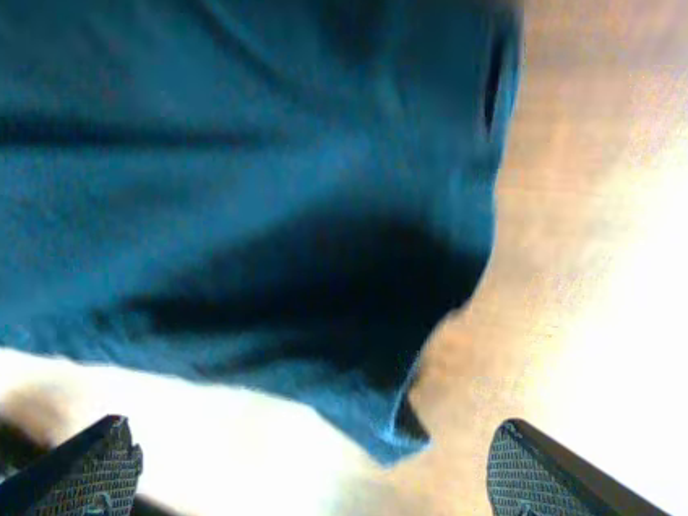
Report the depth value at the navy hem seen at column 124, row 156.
19.6 cm
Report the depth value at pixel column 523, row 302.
17.7 cm
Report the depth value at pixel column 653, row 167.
14.1 cm
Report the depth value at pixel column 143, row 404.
33.8 cm
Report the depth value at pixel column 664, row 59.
12.9 cm
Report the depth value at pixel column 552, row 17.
13.5 cm
